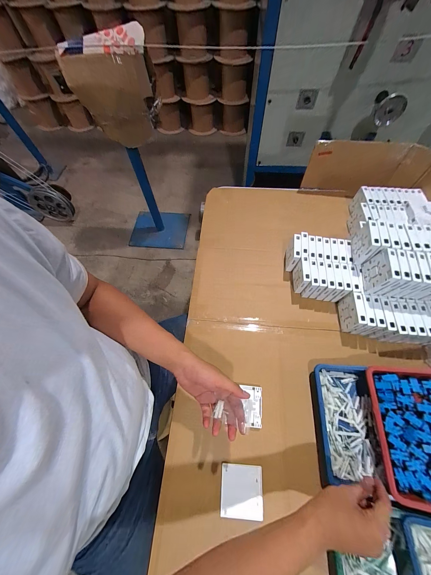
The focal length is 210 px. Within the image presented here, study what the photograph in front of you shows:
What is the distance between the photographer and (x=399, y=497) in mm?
380

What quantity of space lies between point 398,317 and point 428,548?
41.3cm

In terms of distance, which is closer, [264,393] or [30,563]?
[30,563]

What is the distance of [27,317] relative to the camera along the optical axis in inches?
8.13

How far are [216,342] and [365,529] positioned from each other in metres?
0.41

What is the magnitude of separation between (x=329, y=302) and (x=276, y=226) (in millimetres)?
324

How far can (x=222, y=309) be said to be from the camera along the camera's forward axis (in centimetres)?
62.6

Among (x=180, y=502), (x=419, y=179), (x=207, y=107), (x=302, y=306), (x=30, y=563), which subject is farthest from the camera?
(x=207, y=107)

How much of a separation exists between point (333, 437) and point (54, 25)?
3.01 meters

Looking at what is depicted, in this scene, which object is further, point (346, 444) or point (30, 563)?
point (346, 444)

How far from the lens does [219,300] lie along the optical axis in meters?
0.64

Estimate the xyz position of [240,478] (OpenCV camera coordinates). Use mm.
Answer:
(54, 419, 453)

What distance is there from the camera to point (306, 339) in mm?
579

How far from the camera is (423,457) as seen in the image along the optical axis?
1.300 ft

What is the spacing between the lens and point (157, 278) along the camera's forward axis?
152.1 cm

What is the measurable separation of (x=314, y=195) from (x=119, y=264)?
4.505ft

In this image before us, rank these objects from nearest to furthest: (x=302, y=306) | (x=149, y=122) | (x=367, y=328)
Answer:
1. (x=367, y=328)
2. (x=302, y=306)
3. (x=149, y=122)

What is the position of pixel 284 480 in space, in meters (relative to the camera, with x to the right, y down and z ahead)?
(0.149, 0.417, 0.446)

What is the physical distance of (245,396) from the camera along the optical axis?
380mm

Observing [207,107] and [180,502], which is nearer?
[180,502]

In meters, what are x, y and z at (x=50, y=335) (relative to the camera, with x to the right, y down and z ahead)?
(-0.177, 0.052, 0.222)

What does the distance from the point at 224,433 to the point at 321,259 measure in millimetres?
523

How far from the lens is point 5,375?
0.18 metres
